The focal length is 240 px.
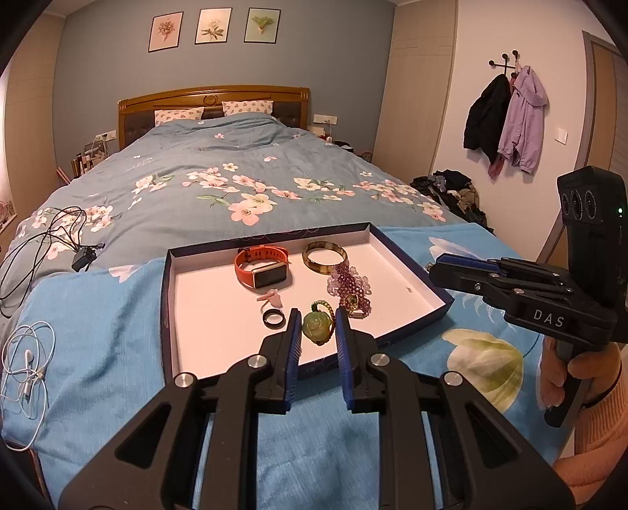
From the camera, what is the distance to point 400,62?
1.797 meters

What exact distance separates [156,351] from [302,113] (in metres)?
2.283

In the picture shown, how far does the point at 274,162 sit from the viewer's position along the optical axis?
1.049 m

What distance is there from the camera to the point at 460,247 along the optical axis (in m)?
0.417

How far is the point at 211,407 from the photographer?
64 mm

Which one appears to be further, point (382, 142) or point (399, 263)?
point (382, 142)

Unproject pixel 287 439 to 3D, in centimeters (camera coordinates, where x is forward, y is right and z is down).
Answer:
(14.0, -2.2, 14.0)

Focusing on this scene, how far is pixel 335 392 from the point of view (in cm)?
18.0

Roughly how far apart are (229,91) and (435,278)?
2217mm

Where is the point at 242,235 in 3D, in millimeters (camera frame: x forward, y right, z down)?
(475, -151, -36)

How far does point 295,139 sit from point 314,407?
1.735m

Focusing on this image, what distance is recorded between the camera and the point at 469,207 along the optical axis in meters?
1.432

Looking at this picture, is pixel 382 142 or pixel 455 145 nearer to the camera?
pixel 455 145

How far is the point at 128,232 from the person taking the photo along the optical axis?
40.9 cm

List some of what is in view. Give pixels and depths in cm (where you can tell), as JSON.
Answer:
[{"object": "pink clip", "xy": [271, 297], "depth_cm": 25.8}, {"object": "black ring", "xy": [273, 318]}, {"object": "orange watch", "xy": [261, 267]}, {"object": "green jade rose pendant", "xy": [316, 328], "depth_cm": 12.0}, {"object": "amber bangle", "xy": [325, 257]}, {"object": "charger", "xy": [79, 257]}]

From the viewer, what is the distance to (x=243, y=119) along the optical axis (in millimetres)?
1603

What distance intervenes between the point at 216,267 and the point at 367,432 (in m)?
0.249

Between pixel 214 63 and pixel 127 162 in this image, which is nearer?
pixel 127 162
